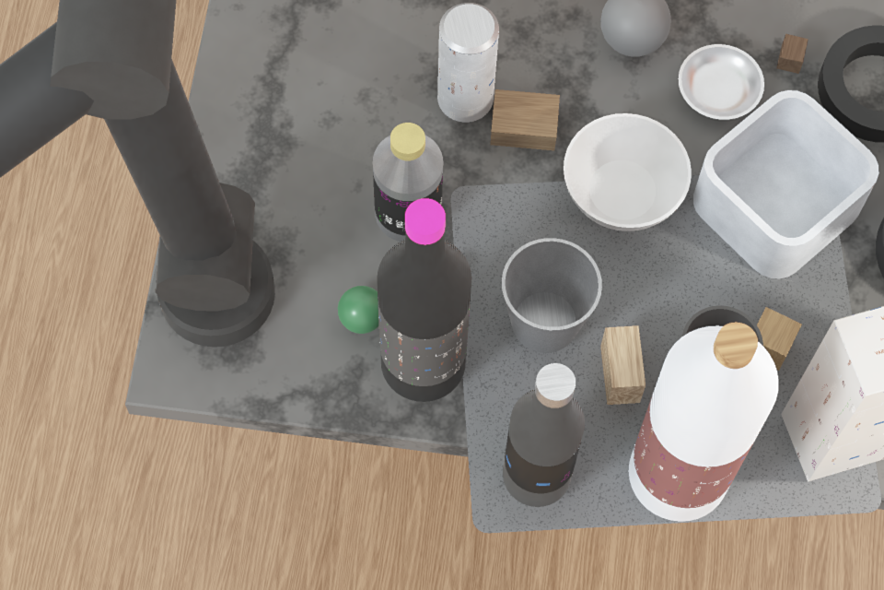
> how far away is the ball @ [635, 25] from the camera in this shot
The camera is separated from the ball @ [635, 25] by 5.6 ft.
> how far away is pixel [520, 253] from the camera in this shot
The camera is separated from pixel [520, 253] by 5.2 ft.
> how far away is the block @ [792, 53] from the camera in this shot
The camera is separated from the block @ [792, 53] by 5.7 ft.
